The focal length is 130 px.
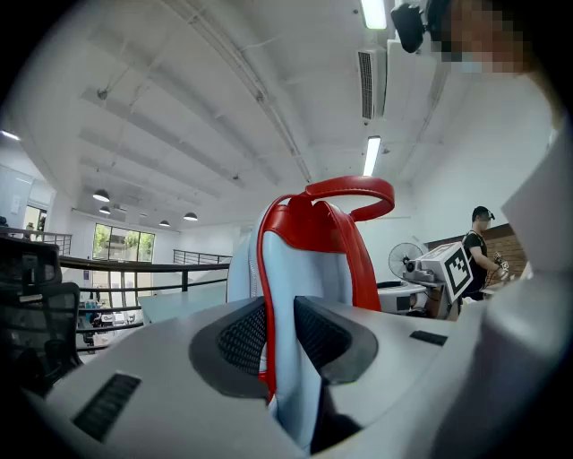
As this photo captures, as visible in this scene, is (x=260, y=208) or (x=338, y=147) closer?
(x=338, y=147)

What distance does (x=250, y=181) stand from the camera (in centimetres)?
504.7

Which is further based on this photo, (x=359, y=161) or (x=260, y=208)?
(x=260, y=208)

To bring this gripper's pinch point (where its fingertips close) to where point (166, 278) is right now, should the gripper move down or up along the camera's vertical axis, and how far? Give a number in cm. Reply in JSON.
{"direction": "down", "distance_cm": 294.5}

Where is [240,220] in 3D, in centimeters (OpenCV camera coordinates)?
(-192.2, -39.4, 559.0)

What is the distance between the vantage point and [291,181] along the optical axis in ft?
15.858

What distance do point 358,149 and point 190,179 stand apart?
584.8 centimetres

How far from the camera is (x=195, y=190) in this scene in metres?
5.339

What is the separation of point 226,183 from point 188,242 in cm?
456.4

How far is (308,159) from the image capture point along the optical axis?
3.276 metres

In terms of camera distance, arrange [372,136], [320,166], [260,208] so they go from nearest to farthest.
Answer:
[372,136]
[320,166]
[260,208]

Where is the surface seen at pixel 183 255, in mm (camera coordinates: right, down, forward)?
(-6134, 1558, 6994)

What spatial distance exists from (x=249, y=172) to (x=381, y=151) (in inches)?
155.26

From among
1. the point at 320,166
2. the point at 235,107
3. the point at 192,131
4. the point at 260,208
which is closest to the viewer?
the point at 235,107

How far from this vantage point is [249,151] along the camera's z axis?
3324 millimetres

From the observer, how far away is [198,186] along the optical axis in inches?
195.32

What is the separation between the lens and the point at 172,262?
7.196 metres

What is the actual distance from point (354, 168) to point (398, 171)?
4.586 ft

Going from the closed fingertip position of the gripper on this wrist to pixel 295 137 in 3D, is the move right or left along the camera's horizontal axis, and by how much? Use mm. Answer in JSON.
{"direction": "right", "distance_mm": 193}

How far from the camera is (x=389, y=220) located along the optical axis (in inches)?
132.91

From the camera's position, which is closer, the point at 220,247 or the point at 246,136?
the point at 246,136

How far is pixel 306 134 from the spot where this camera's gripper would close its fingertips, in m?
3.306

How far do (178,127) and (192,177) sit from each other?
2.464 meters

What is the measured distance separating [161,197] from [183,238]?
9.516 feet

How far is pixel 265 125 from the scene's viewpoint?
2494 mm

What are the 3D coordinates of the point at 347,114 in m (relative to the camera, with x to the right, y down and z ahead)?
(1.149, -2.125, 1.918)

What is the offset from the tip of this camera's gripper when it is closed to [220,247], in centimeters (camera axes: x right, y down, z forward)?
(-300.9, 80.8, 578.0)
